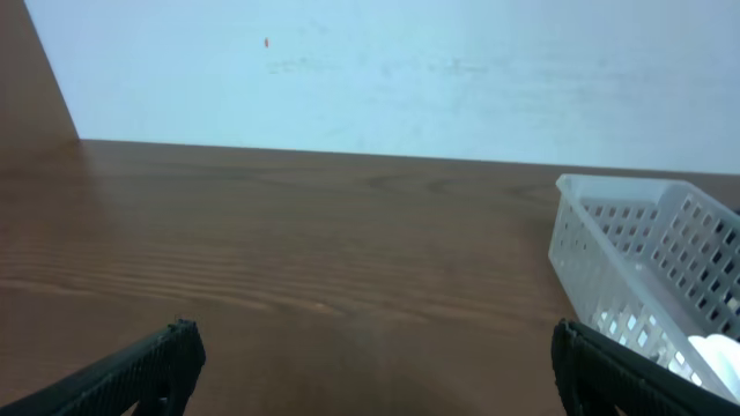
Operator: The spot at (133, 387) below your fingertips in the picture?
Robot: Yes.
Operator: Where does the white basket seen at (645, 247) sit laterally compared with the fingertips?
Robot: Right by 283 millimetres.
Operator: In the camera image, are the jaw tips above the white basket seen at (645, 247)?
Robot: No.
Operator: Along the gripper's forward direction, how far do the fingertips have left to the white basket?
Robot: ~258 millimetres.
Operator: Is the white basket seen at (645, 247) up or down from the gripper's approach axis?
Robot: Down.
